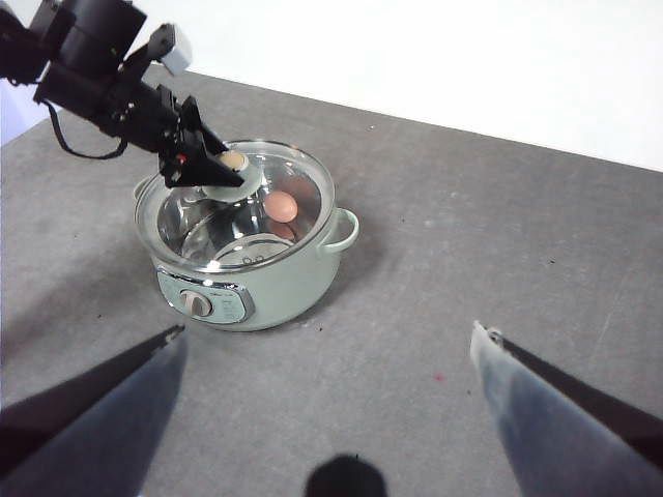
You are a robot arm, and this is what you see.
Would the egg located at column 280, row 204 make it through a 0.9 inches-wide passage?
Nope.
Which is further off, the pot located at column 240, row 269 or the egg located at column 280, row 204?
egg
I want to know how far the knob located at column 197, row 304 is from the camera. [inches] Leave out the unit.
20.9
